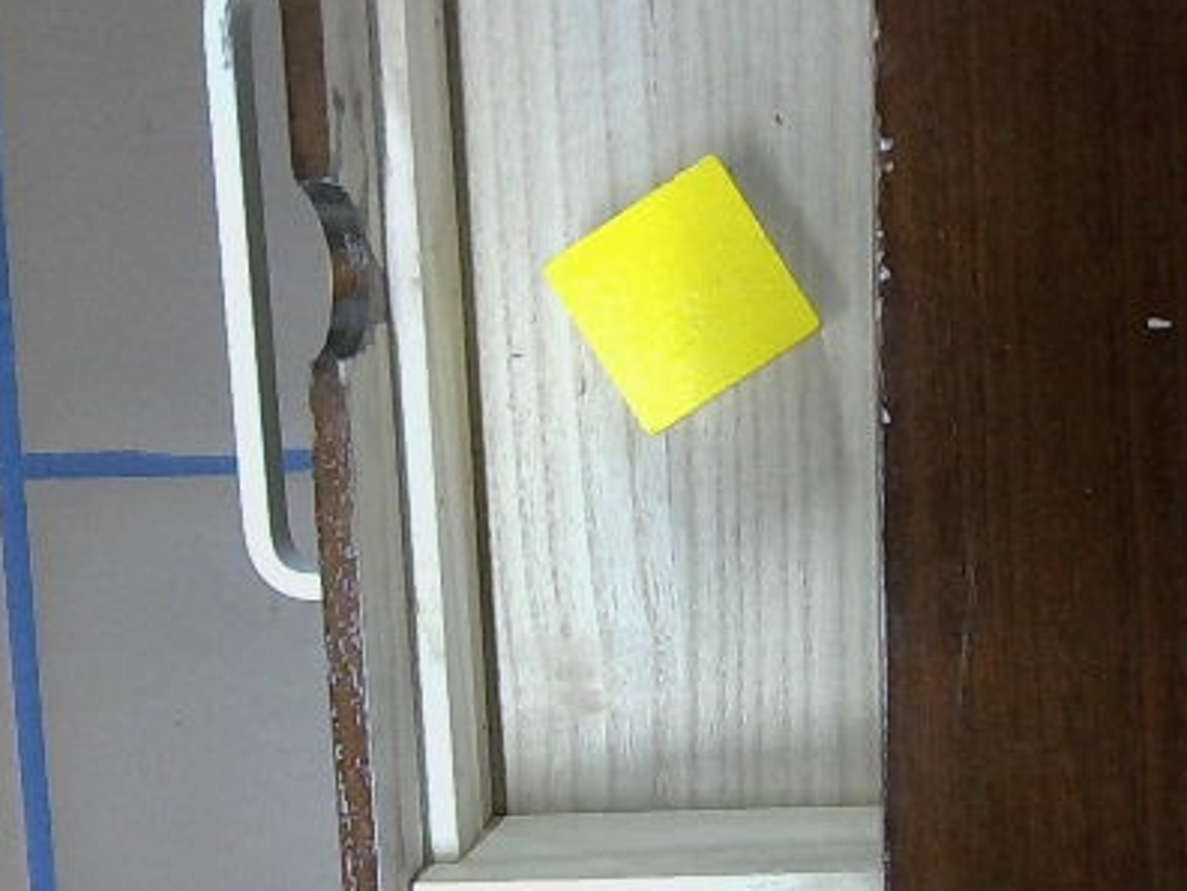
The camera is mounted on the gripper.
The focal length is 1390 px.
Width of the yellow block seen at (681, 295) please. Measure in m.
I'd estimate 0.050m.
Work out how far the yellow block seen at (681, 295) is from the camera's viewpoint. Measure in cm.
Somewhere near 33.4cm.
